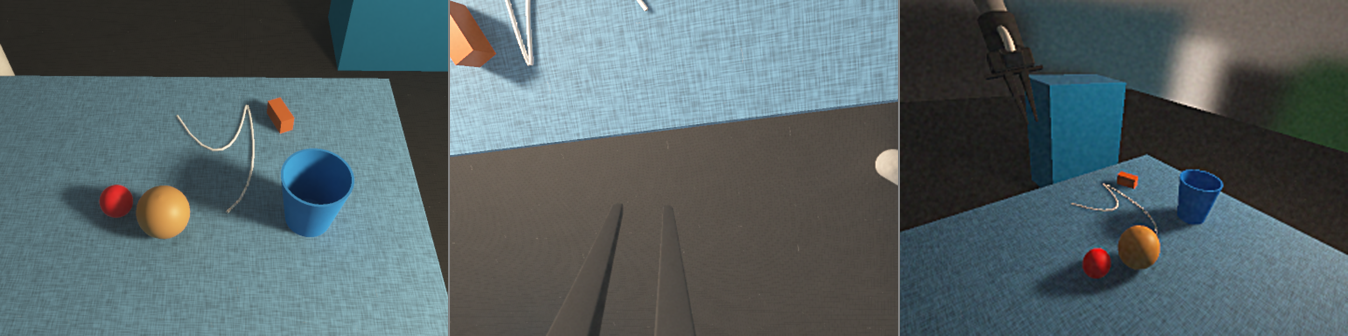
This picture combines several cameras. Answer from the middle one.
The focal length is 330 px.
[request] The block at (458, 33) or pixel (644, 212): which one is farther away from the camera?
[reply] pixel (644, 212)
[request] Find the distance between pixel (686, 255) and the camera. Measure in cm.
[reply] roughly 120.1cm
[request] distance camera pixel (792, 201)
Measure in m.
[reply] roughly 1.082m
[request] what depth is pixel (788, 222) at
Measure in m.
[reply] roughly 1.100m
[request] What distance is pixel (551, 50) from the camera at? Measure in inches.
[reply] roughly 10.8in
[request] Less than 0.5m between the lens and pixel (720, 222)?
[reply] no
